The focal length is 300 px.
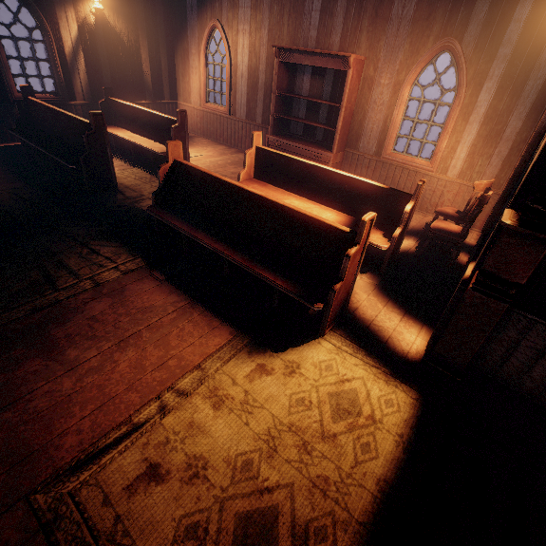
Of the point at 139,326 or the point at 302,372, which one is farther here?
the point at 139,326

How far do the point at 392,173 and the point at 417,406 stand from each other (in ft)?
17.8

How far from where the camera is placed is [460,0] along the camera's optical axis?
4846 mm

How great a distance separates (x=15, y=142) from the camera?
24.6ft

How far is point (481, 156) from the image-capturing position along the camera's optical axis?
551cm

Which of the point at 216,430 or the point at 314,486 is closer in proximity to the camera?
the point at 314,486

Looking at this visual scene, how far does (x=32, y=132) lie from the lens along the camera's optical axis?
655 cm

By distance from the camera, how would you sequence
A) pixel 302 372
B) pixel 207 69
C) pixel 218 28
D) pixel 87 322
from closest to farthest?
pixel 302 372, pixel 87 322, pixel 218 28, pixel 207 69

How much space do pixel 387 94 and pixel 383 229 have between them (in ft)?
11.6

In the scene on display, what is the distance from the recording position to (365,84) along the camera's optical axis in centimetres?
629

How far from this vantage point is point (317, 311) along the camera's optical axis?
3.61m

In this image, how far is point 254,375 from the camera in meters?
2.78

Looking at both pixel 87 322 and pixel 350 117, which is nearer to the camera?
pixel 87 322

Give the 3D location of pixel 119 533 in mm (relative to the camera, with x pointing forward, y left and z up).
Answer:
(1852, 890, -1512)

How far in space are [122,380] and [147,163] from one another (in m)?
6.00

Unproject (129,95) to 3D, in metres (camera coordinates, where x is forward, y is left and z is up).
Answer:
(8.96, 4.19, 5.23)

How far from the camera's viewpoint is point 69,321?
315cm

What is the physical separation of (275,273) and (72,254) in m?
2.70

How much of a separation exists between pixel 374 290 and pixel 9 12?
3228 cm

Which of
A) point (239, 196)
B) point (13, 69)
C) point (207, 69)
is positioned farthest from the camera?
point (13, 69)

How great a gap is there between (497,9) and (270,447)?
7003 millimetres

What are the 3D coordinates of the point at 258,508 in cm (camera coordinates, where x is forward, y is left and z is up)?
(199, 9, -150)

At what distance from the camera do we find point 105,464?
2.13m
